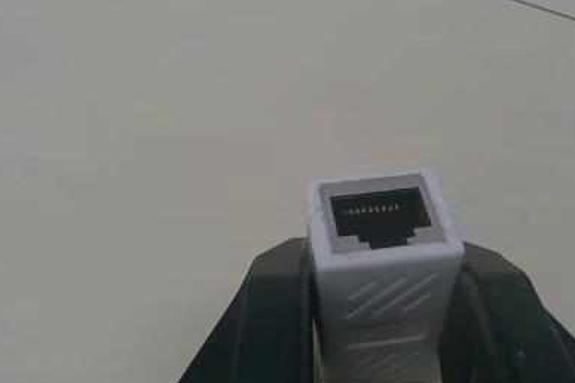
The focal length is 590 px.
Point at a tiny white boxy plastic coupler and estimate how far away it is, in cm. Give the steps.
Location: (384, 276)
Edges: (317, 288), (456, 275)
Apparent span = √((456 − 317)² + (288 − 275)²) = 140 px
Real span ≈ 1.9 cm
Depth = focal length × real span ÷ apparent span = 590 × 1.9 ÷ 140 = 8.0 cm
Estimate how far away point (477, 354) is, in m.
0.071
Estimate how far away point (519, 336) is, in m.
0.066
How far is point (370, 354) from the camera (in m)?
0.092
